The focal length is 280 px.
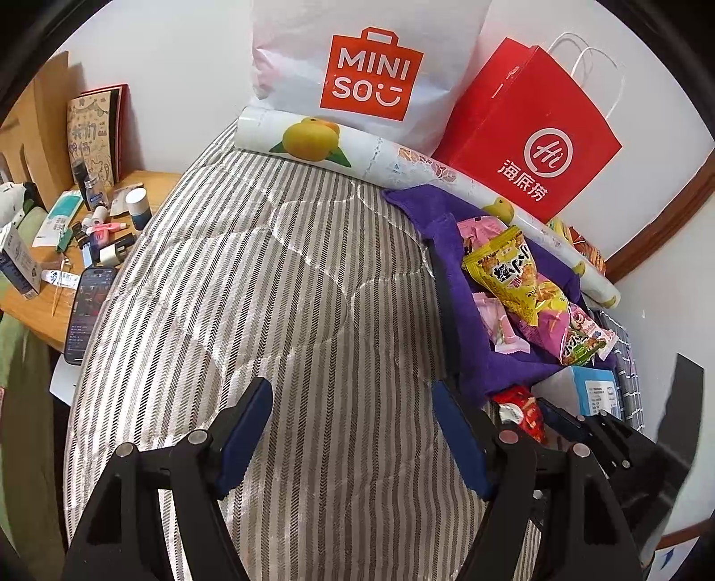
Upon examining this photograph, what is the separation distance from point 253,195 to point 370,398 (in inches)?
7.80

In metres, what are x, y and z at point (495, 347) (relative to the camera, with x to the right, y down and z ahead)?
(0.119, 0.030, 0.205)

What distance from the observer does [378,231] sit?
0.26 meters

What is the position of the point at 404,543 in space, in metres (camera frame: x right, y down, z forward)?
(0.033, 0.148, 0.126)

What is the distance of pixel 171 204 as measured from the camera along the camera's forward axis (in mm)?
186

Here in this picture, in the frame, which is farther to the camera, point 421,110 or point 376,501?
point 421,110

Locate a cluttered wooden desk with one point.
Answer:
[48, 291]

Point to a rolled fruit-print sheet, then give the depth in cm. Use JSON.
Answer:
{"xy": [380, 156], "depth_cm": 25.4}

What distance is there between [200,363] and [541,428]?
0.26 meters

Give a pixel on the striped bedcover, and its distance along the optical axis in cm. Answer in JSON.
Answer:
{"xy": [267, 291], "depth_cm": 18.4}

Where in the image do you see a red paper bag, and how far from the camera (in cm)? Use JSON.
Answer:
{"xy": [531, 133], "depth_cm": 24.8}

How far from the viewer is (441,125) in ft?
0.89

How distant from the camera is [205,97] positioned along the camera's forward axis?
301 millimetres

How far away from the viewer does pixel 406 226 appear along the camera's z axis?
0.28m

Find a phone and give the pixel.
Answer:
[87, 308]

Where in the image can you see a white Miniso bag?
[370,72]

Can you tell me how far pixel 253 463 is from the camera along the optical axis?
0.417 feet

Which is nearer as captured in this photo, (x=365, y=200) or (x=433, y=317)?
(x=433, y=317)

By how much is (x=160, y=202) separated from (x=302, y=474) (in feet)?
1.58

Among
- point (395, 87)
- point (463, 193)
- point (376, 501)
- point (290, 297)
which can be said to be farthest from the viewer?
point (463, 193)

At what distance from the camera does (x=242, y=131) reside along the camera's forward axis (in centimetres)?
21.9

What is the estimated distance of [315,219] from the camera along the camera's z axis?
236 millimetres
